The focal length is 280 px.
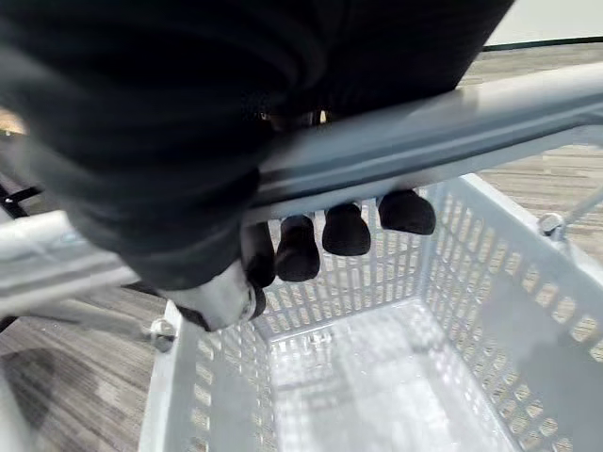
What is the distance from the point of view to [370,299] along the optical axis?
0.38 meters

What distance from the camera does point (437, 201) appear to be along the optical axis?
28.8cm

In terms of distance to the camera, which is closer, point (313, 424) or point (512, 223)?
point (512, 223)

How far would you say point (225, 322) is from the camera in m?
0.09

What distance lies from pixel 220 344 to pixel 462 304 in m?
0.25

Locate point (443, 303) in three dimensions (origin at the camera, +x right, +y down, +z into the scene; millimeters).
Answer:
(178, 80, 340)

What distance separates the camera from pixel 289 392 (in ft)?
1.14

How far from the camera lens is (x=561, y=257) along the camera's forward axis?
172 millimetres

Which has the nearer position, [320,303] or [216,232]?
[216,232]

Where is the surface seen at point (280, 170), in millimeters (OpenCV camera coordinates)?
(-4, -17, 73)

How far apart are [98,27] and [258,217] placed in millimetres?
53

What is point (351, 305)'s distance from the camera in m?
0.38

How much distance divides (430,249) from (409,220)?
0.825 feet

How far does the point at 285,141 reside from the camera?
0.07 meters

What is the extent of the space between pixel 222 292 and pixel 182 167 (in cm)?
4.0

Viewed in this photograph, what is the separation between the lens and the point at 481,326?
272mm

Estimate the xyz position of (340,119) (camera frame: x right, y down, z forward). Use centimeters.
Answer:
(1.3, -3.2, 7.7)

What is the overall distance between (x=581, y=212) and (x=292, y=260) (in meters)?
0.18

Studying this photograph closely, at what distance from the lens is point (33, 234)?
0.236ft

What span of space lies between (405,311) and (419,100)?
0.35 m

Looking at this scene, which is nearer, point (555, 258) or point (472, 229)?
point (555, 258)

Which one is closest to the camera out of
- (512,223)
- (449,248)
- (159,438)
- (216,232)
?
(216,232)

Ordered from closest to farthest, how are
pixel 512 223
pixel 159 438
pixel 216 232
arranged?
pixel 216 232, pixel 159 438, pixel 512 223
